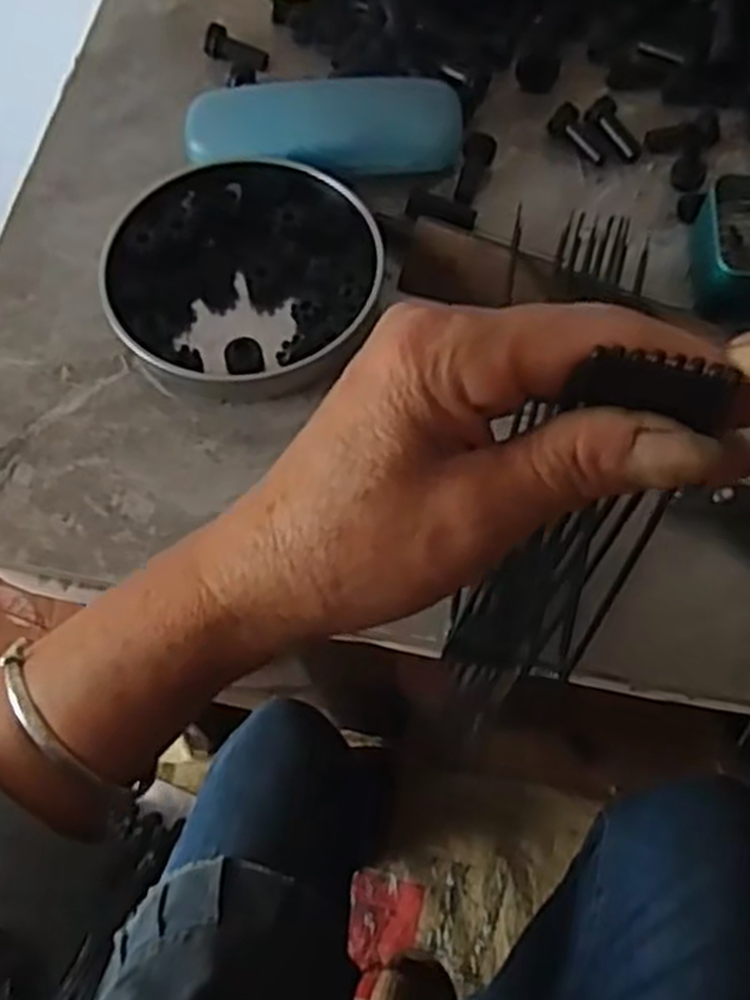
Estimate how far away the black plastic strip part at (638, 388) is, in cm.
20.9
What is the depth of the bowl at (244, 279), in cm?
46.7
